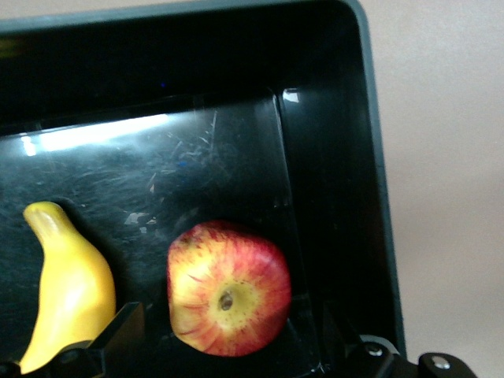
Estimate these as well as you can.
fingertip-to-banana lateral offset = left 9 cm
depth of the banana = 17 cm
the apple height off gripper centerline, wrist view = up 2 cm
